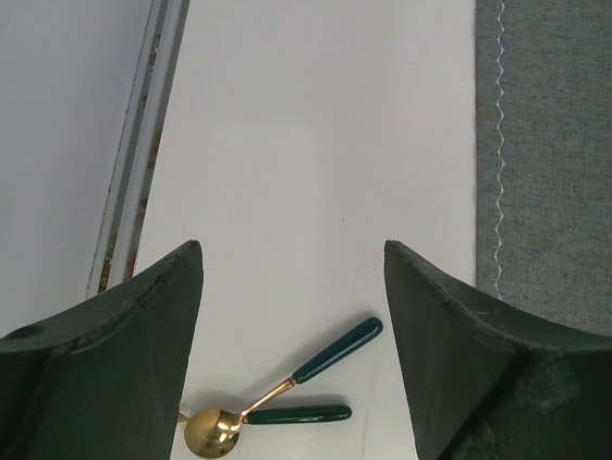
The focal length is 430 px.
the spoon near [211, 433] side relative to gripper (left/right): Left.
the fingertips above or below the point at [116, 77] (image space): Below.
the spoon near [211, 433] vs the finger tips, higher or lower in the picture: Lower.
